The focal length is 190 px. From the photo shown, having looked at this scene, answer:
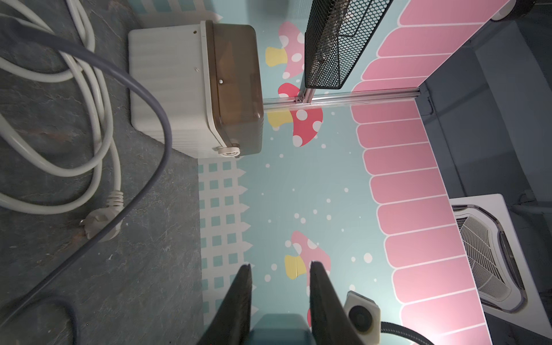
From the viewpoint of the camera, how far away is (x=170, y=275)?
38.9 cm

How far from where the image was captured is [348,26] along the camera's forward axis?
310mm

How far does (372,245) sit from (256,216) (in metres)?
0.415

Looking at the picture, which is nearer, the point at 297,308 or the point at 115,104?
the point at 115,104

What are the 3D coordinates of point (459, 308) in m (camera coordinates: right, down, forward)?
(0.610, 0.446, 0.648)

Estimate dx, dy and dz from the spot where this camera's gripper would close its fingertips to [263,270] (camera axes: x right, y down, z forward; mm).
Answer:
(-49, 266, 536)

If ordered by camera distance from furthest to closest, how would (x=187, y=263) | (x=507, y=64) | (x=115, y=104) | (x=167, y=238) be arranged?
(x=507, y=64) → (x=187, y=263) → (x=167, y=238) → (x=115, y=104)

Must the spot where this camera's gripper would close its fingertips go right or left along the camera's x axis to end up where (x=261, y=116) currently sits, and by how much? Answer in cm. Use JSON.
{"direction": "left", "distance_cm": 3.0}

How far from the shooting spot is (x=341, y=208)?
69.8 centimetres

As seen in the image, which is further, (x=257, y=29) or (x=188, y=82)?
(x=257, y=29)

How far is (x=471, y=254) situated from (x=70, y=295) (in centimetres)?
248.6

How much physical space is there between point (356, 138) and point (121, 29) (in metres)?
0.738

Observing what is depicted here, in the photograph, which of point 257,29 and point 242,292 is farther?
point 257,29

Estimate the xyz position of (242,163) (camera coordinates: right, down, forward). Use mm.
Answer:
(-133, -16, 714)

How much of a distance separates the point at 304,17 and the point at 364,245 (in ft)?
2.209

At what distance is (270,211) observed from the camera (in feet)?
2.225

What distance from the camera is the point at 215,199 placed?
67.5 centimetres

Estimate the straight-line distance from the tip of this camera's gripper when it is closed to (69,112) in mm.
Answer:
272

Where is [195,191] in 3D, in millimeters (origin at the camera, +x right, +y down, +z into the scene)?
(-255, 67, 593)

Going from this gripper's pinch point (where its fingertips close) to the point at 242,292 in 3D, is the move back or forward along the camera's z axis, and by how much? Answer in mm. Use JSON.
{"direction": "back", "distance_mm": 27}

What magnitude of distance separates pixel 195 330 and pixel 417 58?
40.71 inches

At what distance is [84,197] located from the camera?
0.674 ft

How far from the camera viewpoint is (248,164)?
0.715 m

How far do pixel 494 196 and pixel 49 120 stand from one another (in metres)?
2.359

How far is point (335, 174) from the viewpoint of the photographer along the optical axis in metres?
0.730

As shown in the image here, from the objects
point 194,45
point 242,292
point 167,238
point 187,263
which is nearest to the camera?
point 242,292

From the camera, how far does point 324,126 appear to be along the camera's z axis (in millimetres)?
776
